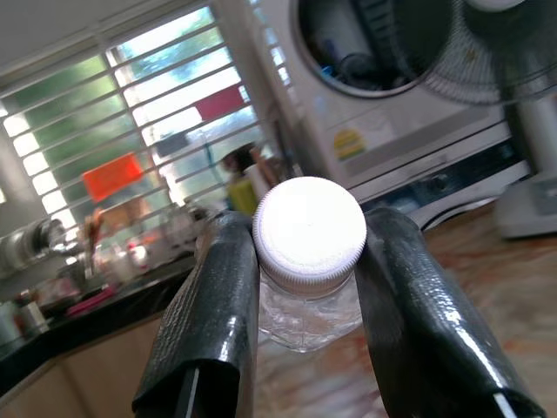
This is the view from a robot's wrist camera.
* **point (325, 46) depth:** 103.7 cm
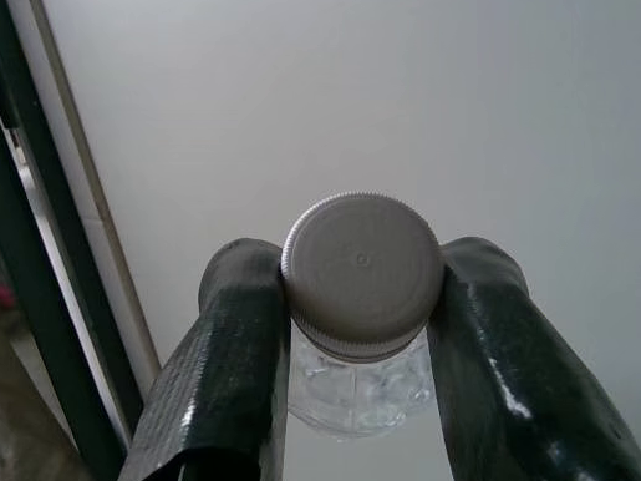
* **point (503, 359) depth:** 6.4 cm
